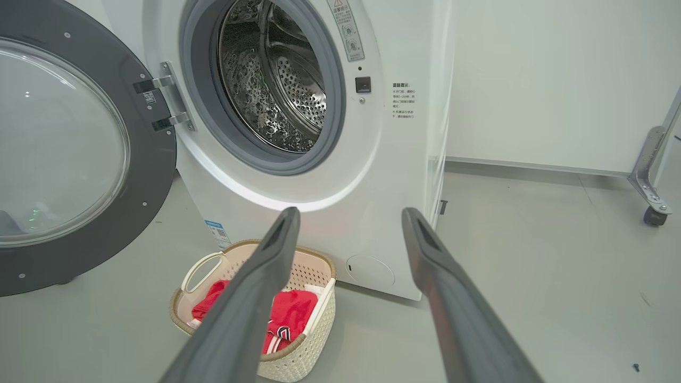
[request] How much farther into the scene does the white wall at column 559, row 80 lie than pixel column 373, row 252 (metres)? Number only.
[reply] 0.178
[request] I want the one farther from the camera, pixel column 360, row 347 or pixel column 378, row 90.
[reply] pixel column 360, row 347
[request] From the camera, how far is pixel column 283, row 256 (metres)? Number only.
[reply] 0.086
[request] how far away is the white wall at column 559, row 80 from pixel column 378, row 90
[metres] Number only.
[reply] 0.661
[request] Find the distance between pixel column 476, row 57 and the camera. [metres] Number only.
[reply] 0.730
